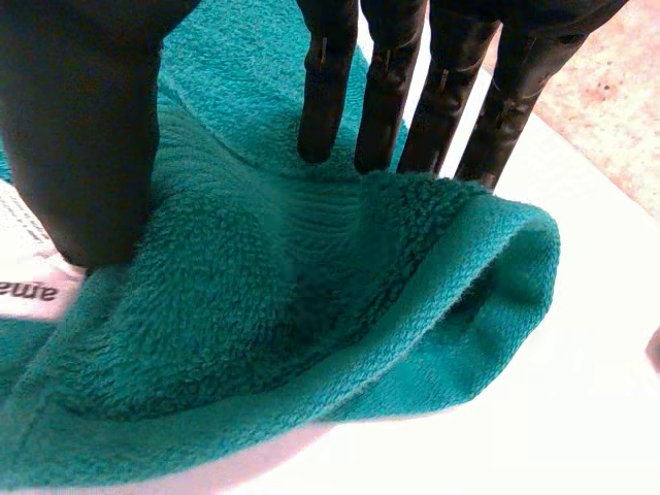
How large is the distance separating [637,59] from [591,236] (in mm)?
335

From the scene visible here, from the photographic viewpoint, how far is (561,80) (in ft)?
1.819

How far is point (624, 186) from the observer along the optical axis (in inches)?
21.16

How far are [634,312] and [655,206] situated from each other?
35.9cm

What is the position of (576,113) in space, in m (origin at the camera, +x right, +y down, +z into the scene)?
(0.344, -0.179, 0.552)

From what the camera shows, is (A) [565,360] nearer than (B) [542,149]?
Yes

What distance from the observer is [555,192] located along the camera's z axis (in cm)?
35.0

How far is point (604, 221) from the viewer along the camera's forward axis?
0.375 m

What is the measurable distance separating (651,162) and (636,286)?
0.316 meters

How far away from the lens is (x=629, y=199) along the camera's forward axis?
1.726 ft

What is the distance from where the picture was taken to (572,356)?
188 mm

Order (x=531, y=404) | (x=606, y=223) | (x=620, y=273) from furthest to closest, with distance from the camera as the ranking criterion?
(x=606, y=223)
(x=620, y=273)
(x=531, y=404)

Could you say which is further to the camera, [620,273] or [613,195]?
[613,195]

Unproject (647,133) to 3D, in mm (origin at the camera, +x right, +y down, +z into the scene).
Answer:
(406, -140, 510)

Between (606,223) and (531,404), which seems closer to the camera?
(531,404)

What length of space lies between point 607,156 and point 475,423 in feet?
1.819

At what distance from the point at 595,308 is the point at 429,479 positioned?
178 millimetres

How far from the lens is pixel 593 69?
52.9cm

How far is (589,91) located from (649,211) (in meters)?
0.178

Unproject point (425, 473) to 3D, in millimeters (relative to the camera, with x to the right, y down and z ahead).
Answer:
(28, 65, 113)

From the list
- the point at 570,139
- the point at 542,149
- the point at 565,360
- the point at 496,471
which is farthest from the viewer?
the point at 570,139

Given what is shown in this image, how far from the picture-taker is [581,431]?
0.156 m

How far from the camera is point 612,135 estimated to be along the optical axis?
53.3 cm
